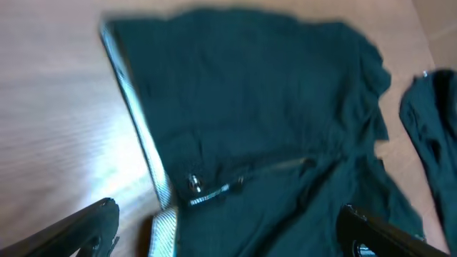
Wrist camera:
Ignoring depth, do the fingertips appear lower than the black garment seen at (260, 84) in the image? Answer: Yes.
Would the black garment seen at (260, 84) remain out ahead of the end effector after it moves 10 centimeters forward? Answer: Yes.
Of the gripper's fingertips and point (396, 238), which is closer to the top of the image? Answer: The gripper's fingertips.
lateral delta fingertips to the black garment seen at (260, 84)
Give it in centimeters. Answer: 4.2 centimeters right.
